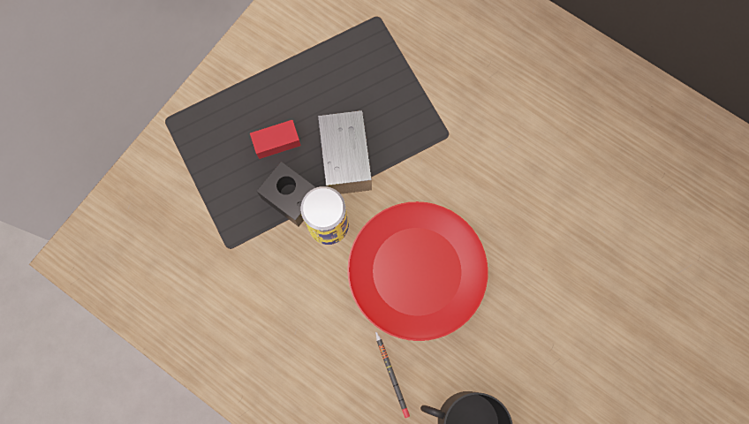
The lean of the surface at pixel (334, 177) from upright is 89°.
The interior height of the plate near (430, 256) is 0.6in.
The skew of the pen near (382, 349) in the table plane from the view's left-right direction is 70°.
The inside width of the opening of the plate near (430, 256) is 8.6in.
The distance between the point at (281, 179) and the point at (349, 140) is 5.0in.
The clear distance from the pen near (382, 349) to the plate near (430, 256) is 0.6in.
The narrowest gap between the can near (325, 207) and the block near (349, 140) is 0.7in.
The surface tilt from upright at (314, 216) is 90°.
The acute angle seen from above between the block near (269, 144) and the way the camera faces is 72°.
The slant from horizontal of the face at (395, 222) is 20°.
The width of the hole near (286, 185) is 1.2in.
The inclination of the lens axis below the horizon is 76°.
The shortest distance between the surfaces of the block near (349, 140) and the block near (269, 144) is 1.5in.
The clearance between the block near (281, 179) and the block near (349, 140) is 0.5in.
